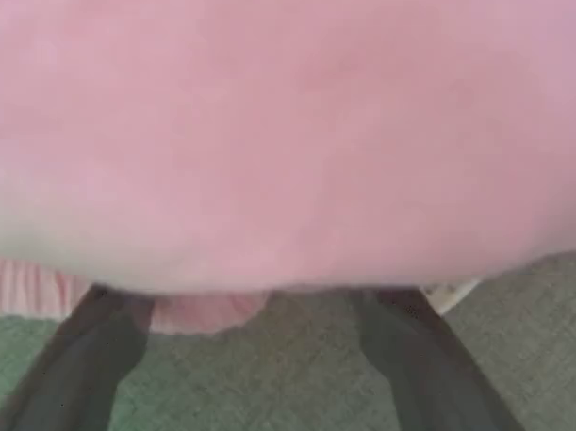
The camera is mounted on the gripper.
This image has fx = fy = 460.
how far away is pixel (464, 404) from pixel (390, 325)
I need it in mm. Return JSON.

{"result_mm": 17}

Tell me the distance from the viewpoint to pixel (390, 325). I need it in mm. Return JSON.

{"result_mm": 80}

Estimate how far pixel (74, 373) lies from pixel (85, 355) in the physical scene. I need it in mm. Return JSON.

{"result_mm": 4}

Guess how far pixel (68, 405) is from the lens. I need it in mm. Return JSON.

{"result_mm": 65}

the depth at pixel (74, 373)? I need it in mm. Return JSON.

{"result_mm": 69}

